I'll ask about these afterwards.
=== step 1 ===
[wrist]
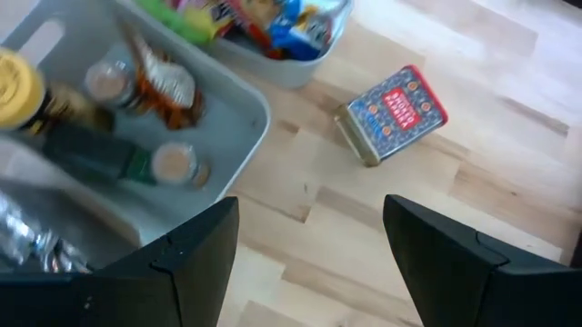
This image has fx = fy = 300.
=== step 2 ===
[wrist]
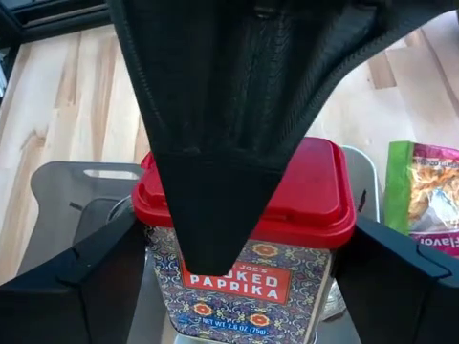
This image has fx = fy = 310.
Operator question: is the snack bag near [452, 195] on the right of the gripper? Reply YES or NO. YES
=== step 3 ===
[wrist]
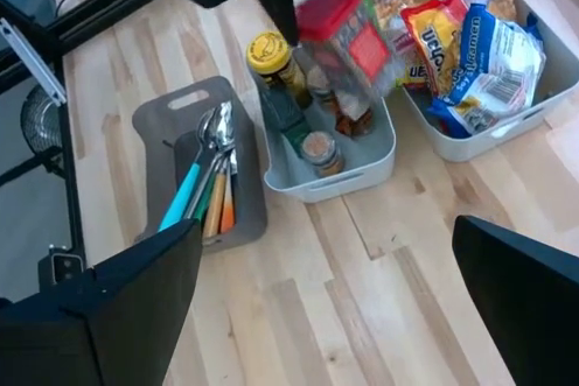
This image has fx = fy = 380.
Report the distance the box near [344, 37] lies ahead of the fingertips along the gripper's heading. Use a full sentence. The fingertips would draw even with the box near [344, 37] after a forward move of 20.9 centimeters.
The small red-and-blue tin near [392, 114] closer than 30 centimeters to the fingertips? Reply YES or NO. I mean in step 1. YES
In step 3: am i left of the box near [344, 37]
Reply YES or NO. YES
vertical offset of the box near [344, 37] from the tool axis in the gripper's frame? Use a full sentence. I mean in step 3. The TCP, moving up or down in the tool frame to center on the box near [344, 37], needs to go 5.1 centimeters up.
